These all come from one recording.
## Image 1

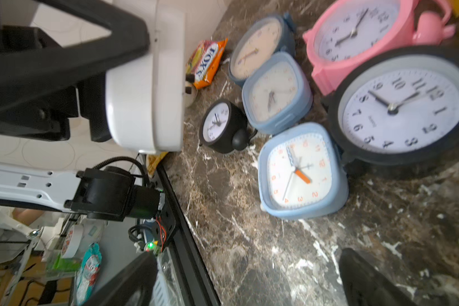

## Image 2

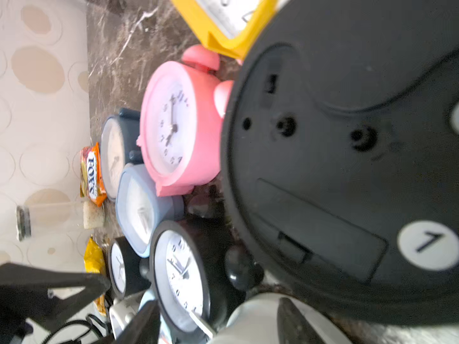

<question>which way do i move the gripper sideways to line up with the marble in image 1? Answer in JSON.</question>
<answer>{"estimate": "right"}</answer>
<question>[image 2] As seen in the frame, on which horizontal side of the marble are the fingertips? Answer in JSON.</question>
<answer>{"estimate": "right"}</answer>
